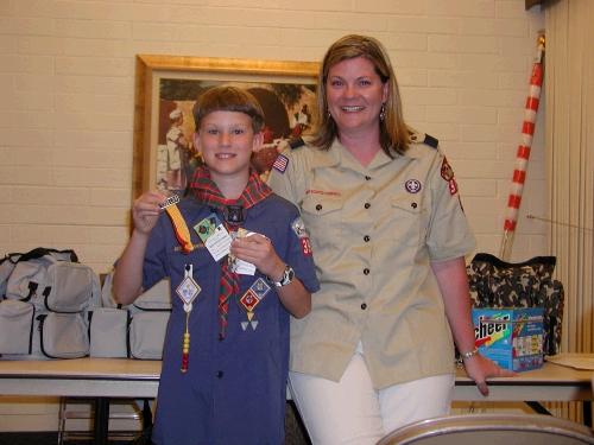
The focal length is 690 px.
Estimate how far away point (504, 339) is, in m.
2.896
